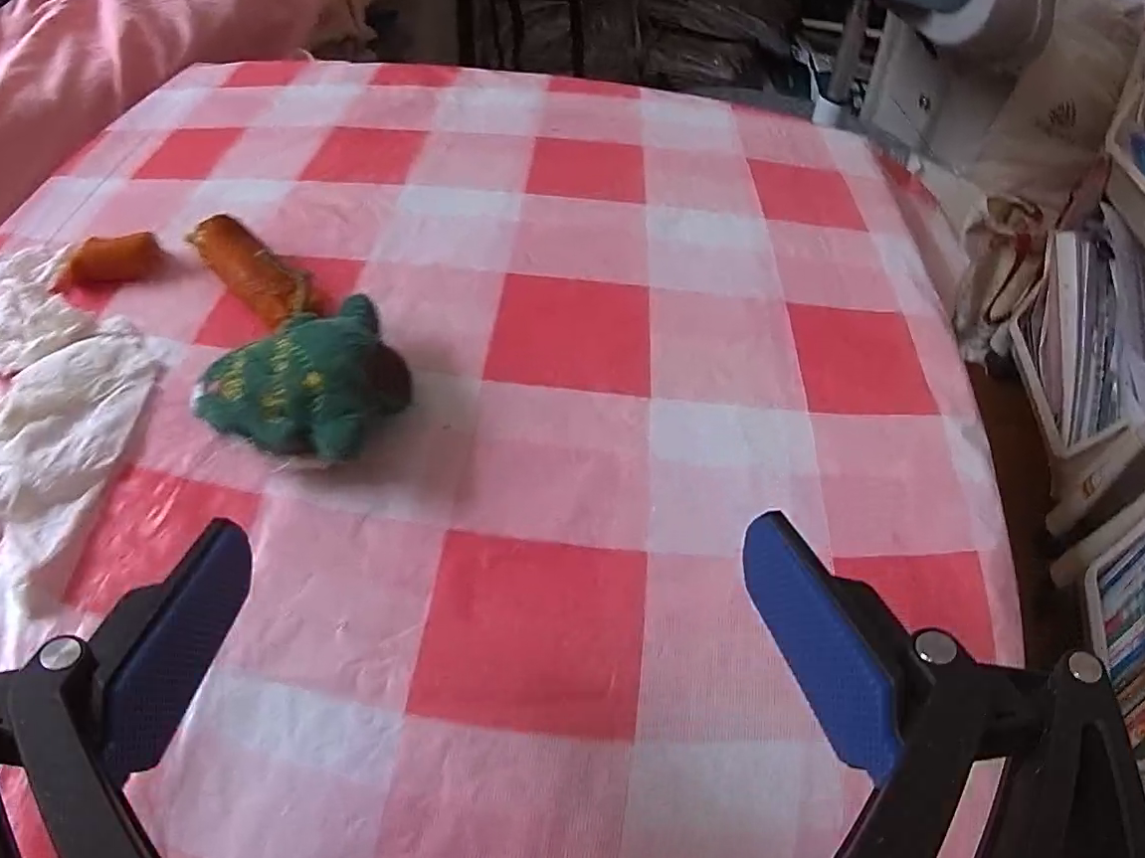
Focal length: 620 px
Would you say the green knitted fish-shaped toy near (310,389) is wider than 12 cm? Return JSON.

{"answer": false}

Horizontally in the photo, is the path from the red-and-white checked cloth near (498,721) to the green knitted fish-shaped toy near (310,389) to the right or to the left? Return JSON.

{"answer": "left"}

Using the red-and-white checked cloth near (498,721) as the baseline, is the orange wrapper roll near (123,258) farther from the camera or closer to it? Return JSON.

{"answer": "farther"}

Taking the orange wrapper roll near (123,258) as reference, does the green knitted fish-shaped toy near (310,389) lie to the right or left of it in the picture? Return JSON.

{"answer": "right"}

